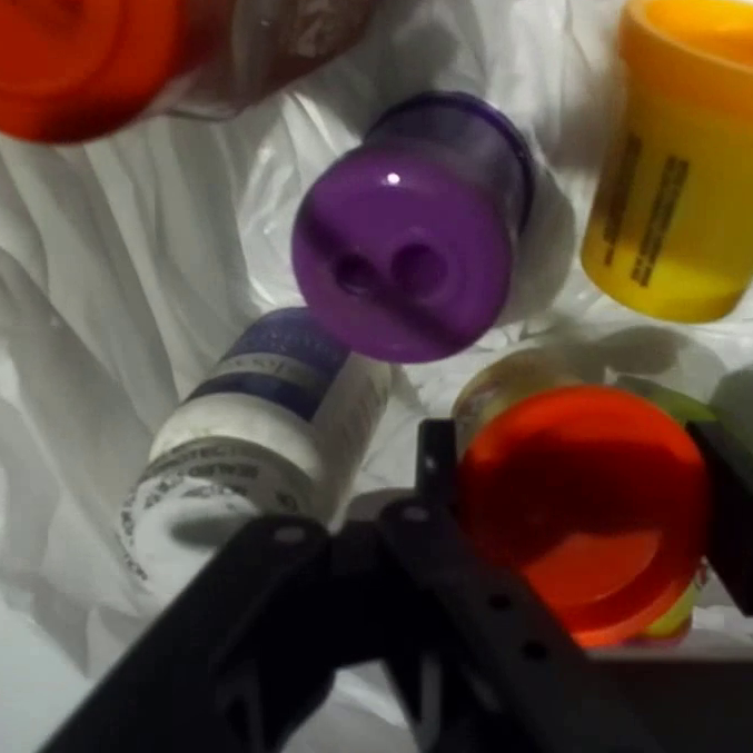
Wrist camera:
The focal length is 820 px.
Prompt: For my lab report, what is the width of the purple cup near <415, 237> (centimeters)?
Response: 4.4 cm

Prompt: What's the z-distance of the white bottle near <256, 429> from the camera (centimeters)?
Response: 17.8 cm

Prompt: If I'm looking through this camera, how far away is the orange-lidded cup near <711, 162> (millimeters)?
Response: 148 mm

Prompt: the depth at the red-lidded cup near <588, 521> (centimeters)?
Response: 15.3 cm

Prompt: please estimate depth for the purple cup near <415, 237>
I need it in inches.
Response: 6.1 in

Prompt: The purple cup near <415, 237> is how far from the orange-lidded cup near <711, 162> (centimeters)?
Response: 5.6 cm

